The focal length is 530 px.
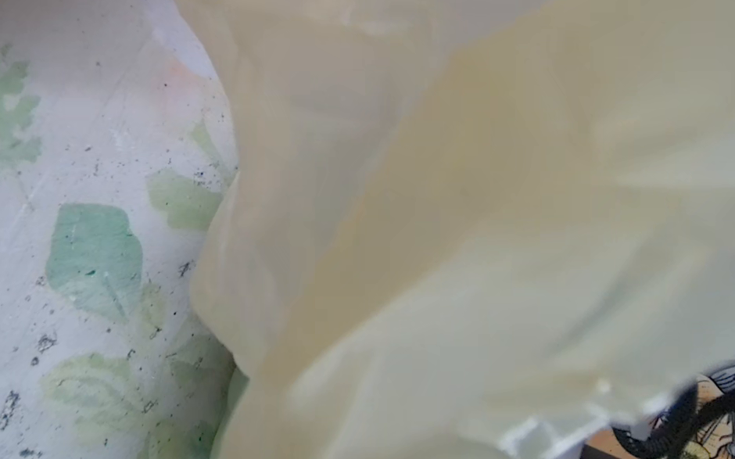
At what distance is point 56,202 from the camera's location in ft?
0.488

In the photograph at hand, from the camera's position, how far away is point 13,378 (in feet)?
0.530

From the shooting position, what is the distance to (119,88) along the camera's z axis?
15.1cm

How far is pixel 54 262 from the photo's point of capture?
0.157 metres

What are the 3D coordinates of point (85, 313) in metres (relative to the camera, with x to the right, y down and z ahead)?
(-0.097, 0.027, 0.175)

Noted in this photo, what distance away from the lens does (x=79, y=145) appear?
0.147m

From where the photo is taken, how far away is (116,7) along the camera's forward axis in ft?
0.458

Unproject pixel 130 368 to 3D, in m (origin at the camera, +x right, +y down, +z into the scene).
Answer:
(-0.093, 0.050, 0.203)

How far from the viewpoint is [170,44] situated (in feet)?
0.525

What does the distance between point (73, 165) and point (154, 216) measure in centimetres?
3.9

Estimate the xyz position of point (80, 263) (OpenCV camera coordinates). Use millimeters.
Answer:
(-95, 10, 165)

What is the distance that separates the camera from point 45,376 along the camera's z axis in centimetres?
17.1

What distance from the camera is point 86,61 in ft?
0.454
